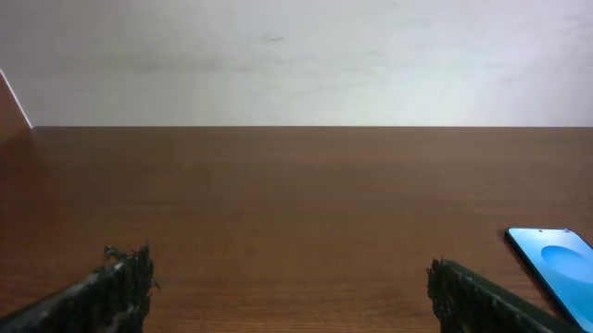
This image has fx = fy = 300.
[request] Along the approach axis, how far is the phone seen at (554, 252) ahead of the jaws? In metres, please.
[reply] 0.172 m
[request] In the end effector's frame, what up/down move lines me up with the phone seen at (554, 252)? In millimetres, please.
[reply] 148 mm down
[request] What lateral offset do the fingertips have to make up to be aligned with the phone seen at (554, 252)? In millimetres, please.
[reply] 272 mm to the right
